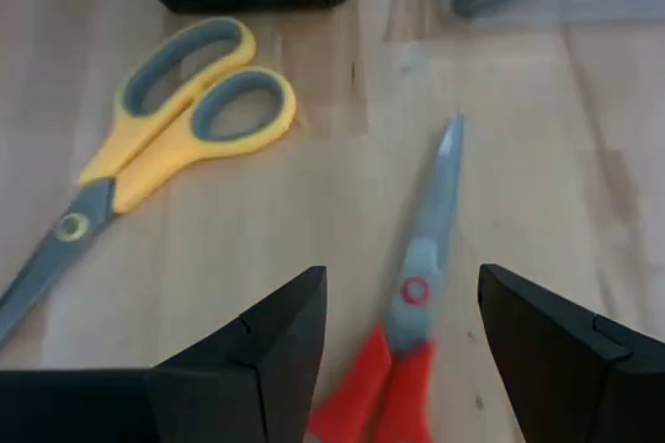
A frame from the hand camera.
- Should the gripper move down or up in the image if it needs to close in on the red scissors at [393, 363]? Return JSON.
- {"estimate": "down"}
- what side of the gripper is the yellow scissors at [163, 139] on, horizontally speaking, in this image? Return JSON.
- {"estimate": "left"}
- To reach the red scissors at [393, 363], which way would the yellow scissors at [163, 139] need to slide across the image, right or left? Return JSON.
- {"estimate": "right"}
